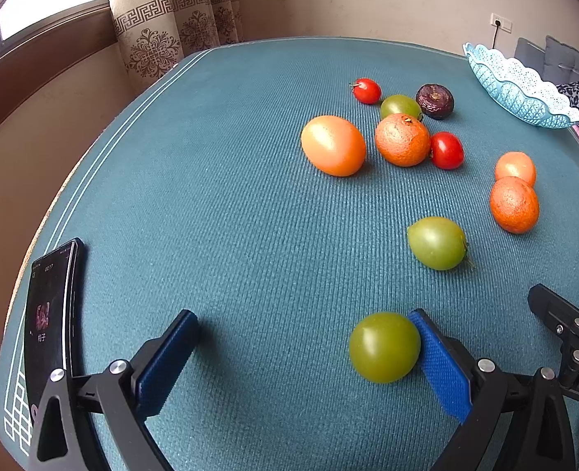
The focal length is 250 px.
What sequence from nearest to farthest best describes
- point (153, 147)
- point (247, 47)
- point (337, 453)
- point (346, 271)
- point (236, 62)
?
point (337, 453), point (346, 271), point (153, 147), point (236, 62), point (247, 47)

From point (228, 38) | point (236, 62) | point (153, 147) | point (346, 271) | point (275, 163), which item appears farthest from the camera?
point (228, 38)

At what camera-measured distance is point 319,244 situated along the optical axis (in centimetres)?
13.6

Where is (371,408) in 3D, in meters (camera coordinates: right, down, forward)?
(0.035, 0.075, 0.088)

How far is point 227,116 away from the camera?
220 mm

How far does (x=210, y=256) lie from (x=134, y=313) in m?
0.057

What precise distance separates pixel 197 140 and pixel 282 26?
1374 mm

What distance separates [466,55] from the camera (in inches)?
8.83

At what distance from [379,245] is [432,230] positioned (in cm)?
3.3

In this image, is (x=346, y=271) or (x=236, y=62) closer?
(x=346, y=271)

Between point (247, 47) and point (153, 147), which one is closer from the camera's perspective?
point (153, 147)

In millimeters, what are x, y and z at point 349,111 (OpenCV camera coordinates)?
(54, -116, 211)

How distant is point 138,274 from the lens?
0.134 meters

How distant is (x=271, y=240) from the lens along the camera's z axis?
140mm

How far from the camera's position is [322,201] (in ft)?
0.499

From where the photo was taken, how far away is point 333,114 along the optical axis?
0.208m

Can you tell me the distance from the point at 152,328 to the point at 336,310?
3.82 inches

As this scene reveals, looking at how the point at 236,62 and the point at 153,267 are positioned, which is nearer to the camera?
the point at 153,267

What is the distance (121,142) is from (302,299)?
0.261 metres

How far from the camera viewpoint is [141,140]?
0.220 meters

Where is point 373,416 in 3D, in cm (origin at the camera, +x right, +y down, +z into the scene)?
(3.6, 7.9, 8.5)

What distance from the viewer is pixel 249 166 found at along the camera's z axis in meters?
0.175

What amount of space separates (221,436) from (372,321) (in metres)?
0.085
